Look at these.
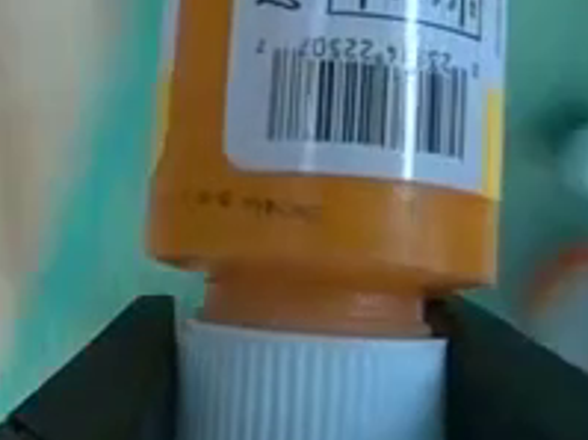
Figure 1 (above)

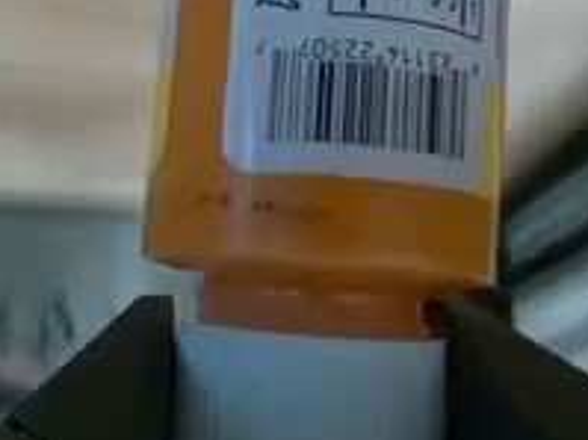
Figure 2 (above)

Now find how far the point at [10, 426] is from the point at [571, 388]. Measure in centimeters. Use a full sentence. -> Between the point at [571, 388] and the point at [10, 426], the distance is 4.7 cm.
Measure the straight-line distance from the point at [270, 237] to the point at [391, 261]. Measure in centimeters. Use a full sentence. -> The point at [270, 237] and the point at [391, 261] are 1.1 cm apart.
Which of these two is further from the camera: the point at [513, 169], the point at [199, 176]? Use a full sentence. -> Seen from the camera, of the point at [513, 169] and the point at [199, 176] the further one is the point at [513, 169].
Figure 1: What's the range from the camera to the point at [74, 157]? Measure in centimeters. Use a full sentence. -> The point at [74, 157] lies at roughly 27.5 cm from the camera.
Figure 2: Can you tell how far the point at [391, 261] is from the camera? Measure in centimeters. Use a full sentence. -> The depth of the point at [391, 261] is 8.4 cm.
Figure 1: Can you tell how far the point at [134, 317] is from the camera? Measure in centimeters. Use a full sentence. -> In camera coordinates, the point at [134, 317] has a depth of 10.0 cm.
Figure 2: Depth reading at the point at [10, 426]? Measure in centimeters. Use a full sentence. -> From the look of it, the point at [10, 426] is 7.4 cm from the camera.
